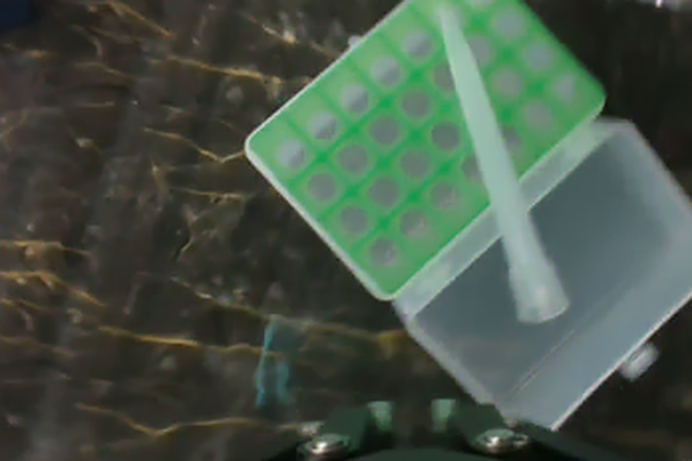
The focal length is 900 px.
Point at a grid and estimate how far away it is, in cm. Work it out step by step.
Pixel: (364, 150)
Endpoints: (310, 224), (539, 23)
Apparent size = sqrt((539 - 310)**2 + (224 - 23)**2) = 305 px
Physical size ~ 12.2 cm
Distance from the camera = focal length * physical size / apparent size = 900 * 12.2 / 305 = 36.0 cm
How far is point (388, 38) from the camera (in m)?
0.36
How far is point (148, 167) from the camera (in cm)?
47.8
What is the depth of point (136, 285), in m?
0.47
